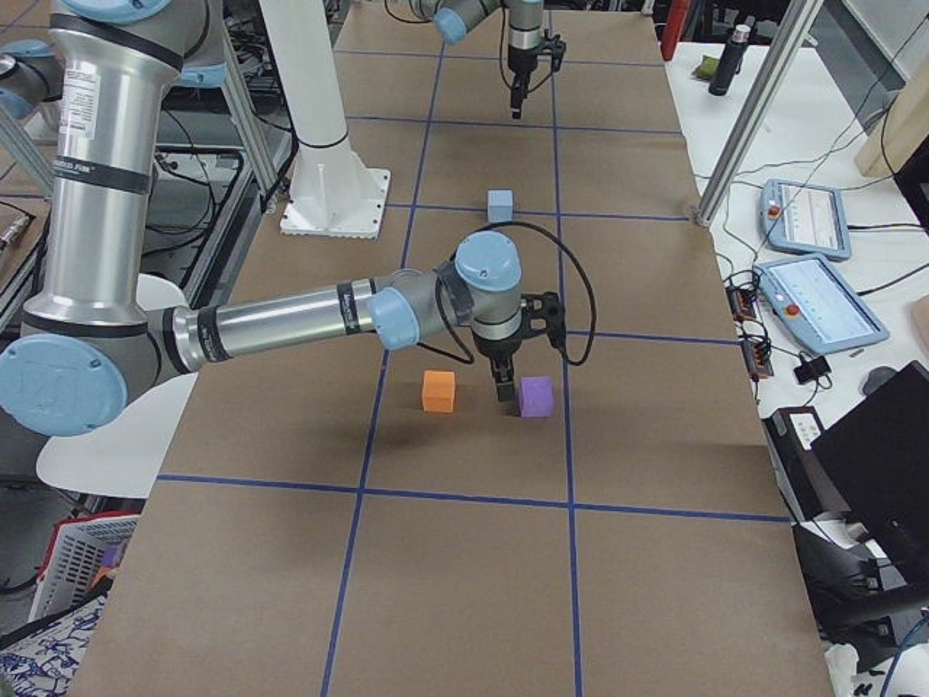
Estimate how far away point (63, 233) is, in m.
0.550
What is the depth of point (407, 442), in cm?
107.6
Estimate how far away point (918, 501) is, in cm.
81.0
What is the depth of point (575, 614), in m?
0.899
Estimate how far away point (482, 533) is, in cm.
97.5
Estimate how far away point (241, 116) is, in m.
1.248
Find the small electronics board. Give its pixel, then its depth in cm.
(754, 339), 129.9 cm
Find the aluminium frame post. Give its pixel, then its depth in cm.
(796, 26), 102.0 cm
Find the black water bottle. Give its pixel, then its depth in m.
(730, 63), 1.912 m
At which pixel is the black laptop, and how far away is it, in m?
(877, 456), 0.865 m
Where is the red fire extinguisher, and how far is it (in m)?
(675, 22), 2.002 m
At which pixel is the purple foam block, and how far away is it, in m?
(536, 392), 1.072 m
